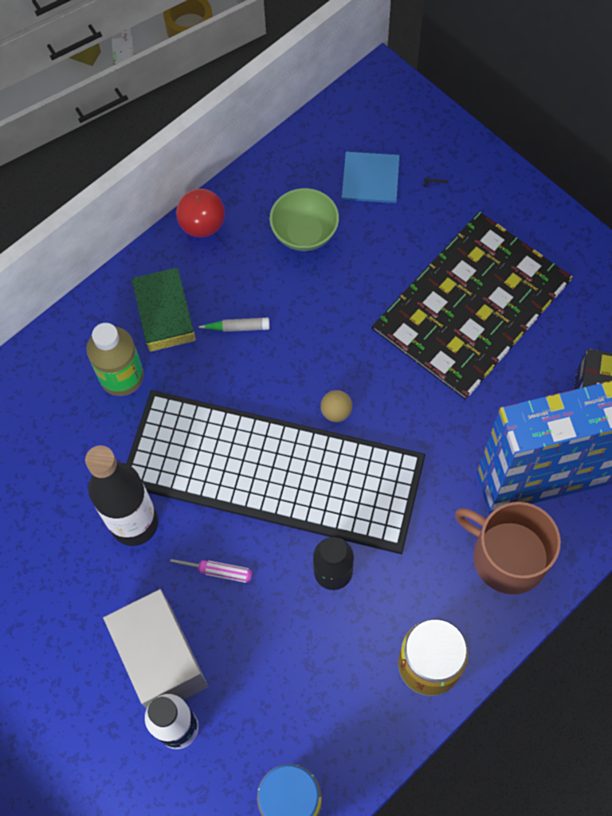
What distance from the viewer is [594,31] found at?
4.939ft

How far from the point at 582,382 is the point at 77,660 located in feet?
2.262

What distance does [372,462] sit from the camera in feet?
4.725

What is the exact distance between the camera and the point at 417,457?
4.739 feet

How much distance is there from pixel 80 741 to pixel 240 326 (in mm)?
549

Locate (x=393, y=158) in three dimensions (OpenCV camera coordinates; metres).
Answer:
(0.121, -0.346, 1.621)

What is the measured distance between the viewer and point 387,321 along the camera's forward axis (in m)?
1.521

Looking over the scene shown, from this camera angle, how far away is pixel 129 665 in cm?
127.6

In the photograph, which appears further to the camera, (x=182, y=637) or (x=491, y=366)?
(x=491, y=366)

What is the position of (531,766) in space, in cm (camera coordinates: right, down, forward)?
(38.0, 60.6, 197.1)

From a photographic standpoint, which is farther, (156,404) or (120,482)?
(156,404)

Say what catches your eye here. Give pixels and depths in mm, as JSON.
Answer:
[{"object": "mug", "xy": [512, 546], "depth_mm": 1410}, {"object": "ball", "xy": [336, 406], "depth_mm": 1446}]

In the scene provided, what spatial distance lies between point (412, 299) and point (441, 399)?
143 millimetres

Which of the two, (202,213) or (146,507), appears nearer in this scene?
(146,507)

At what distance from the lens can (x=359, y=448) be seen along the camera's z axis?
144.7 centimetres

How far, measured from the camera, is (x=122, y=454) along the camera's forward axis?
4.818 feet

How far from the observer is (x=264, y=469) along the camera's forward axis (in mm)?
1439

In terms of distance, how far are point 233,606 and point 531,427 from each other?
0.420 meters
